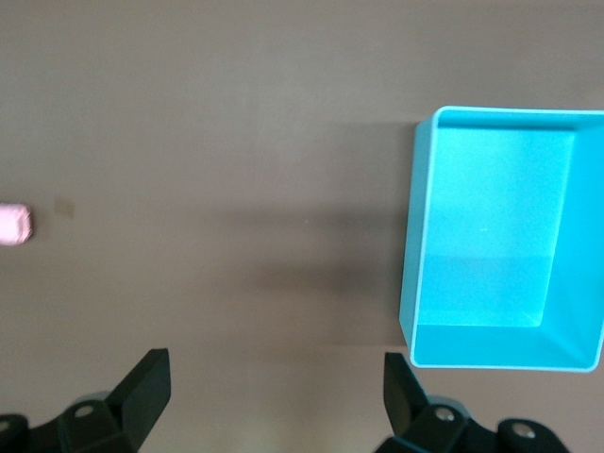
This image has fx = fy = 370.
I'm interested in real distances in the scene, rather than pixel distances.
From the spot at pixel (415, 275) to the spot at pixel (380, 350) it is 0.17 meters.
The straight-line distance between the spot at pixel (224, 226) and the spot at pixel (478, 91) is 0.40 meters.
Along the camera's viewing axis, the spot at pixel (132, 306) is 0.56 meters out.
